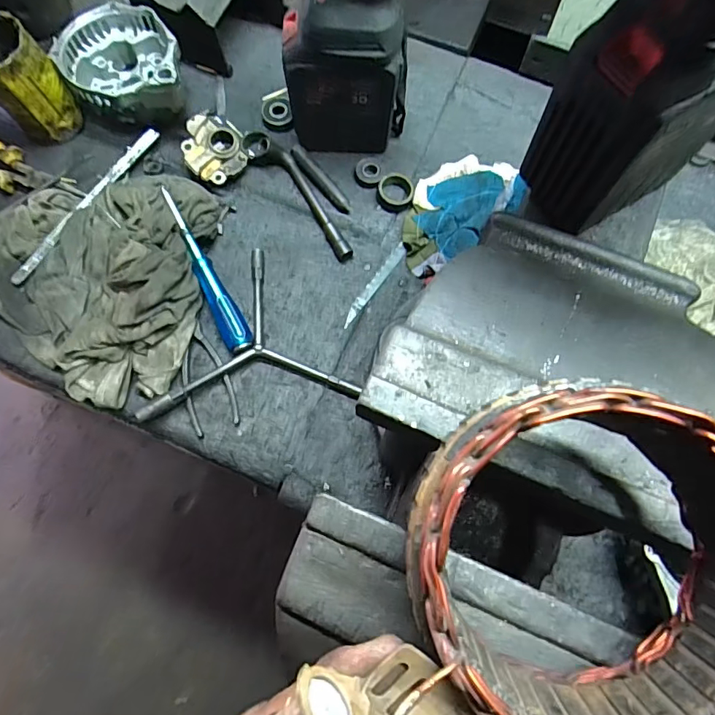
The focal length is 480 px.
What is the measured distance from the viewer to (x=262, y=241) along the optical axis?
1.830ft

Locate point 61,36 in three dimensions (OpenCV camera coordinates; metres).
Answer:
(-0.328, -0.356, 0.538)

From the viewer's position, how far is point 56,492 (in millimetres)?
1292

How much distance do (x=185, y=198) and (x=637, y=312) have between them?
433 mm

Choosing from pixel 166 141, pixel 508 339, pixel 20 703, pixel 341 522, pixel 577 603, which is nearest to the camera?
pixel 341 522

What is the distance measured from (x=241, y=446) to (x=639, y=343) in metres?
0.36

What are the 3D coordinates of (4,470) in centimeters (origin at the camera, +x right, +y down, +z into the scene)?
(-95.0, 30.4, 130.5)

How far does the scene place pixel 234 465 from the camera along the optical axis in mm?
481

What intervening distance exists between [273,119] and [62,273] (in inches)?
11.83

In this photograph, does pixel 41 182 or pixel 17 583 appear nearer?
pixel 41 182

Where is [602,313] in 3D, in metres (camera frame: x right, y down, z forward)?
(0.133, -0.024, 0.264)

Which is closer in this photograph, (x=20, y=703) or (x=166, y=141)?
(x=166, y=141)

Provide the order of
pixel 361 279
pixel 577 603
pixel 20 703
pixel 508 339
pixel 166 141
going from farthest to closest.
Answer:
1. pixel 20 703
2. pixel 166 141
3. pixel 361 279
4. pixel 577 603
5. pixel 508 339

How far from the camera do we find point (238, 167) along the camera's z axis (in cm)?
55.7

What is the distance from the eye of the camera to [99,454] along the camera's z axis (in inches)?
51.07

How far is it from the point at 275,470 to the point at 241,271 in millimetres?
224

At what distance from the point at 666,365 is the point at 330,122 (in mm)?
430

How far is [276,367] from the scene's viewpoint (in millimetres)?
506

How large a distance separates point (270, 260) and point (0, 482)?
4.038ft

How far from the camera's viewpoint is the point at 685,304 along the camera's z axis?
327 mm

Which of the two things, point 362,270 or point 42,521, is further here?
point 42,521

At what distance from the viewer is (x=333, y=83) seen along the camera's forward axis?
0.48m

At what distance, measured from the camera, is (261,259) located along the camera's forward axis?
0.54 m
